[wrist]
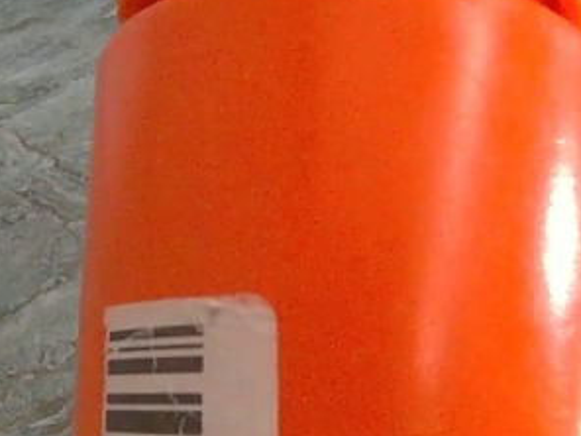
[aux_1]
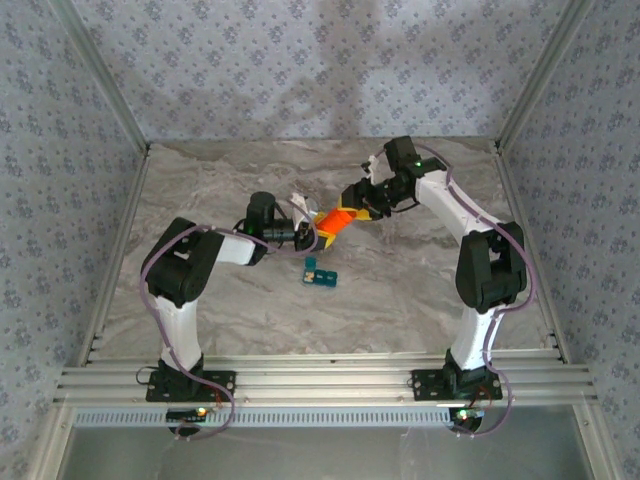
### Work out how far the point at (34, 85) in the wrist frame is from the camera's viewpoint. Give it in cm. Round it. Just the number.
40

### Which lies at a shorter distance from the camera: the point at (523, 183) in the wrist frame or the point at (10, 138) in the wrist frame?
point at (523, 183) in the wrist frame

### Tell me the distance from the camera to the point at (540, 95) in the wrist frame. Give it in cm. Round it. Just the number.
6

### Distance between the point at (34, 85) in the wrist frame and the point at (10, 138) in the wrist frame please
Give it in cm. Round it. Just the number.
5

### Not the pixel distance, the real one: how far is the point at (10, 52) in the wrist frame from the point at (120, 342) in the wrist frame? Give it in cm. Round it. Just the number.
40

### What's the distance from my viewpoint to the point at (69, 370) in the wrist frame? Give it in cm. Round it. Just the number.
24

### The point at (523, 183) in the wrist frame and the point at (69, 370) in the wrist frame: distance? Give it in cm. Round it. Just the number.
21

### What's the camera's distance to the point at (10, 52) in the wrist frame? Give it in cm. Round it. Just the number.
42

